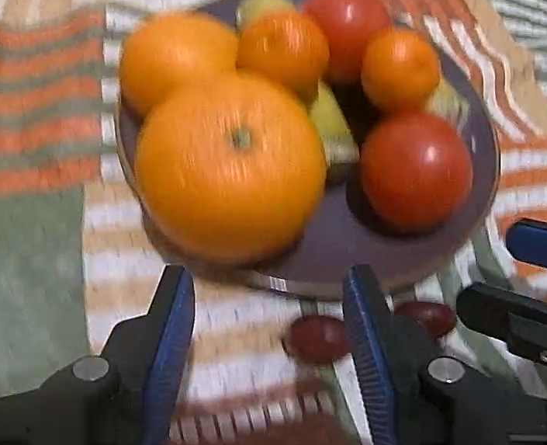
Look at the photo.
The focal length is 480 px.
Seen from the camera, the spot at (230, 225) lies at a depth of 15 centimetres.
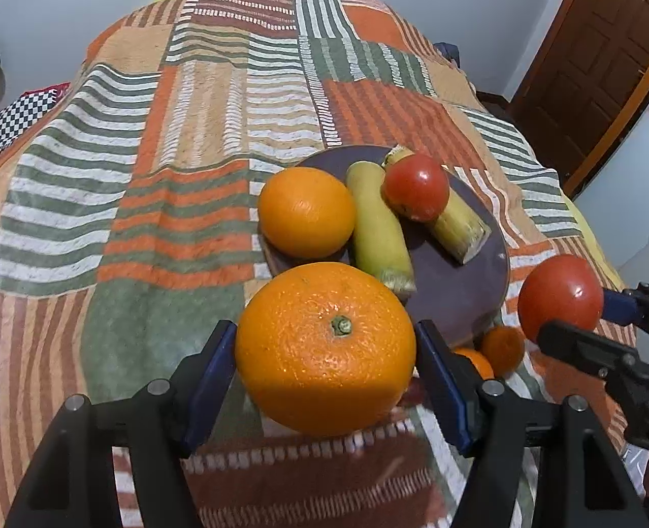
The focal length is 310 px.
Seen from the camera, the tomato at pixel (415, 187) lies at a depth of 19 centimetres.
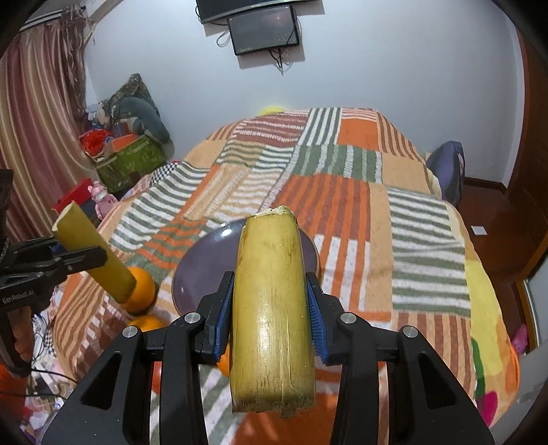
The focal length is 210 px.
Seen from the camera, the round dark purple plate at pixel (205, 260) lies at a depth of 30 centimetres.
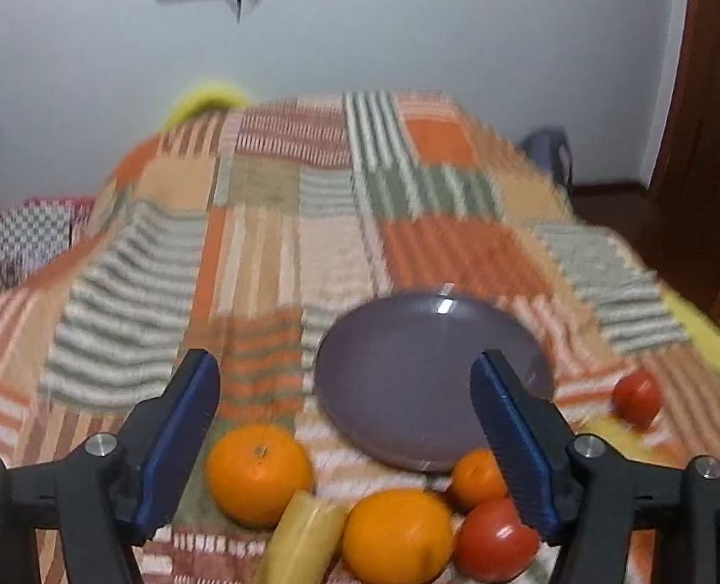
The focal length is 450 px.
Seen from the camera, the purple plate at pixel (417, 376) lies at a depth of 36 centimetres.
